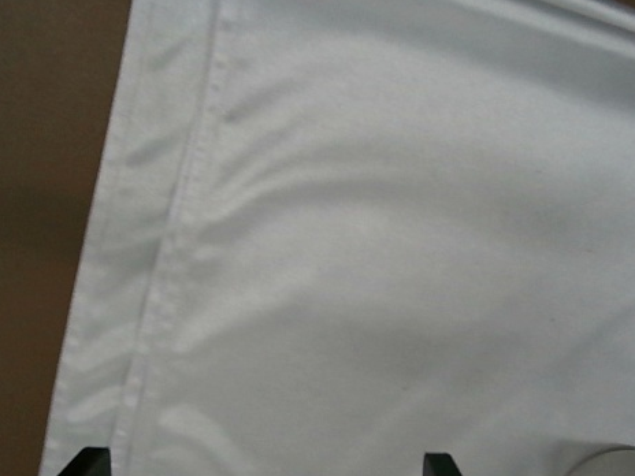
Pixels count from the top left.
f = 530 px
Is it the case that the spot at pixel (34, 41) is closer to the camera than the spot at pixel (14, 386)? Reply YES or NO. YES.
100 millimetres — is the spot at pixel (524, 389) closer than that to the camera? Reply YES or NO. NO.
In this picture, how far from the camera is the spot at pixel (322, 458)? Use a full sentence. From the viewpoint of this photo, the spot at pixel (322, 458) is 347 millimetres away.
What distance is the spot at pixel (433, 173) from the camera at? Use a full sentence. From where the picture was taken, the spot at pixel (433, 173) is about 309 millimetres away.
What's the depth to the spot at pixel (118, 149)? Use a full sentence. The estimated depth of the spot at pixel (118, 149) from the camera is 295 millimetres.
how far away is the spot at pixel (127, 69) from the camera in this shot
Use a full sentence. The distance between the lens and the spot at pixel (127, 69) is 286 millimetres.
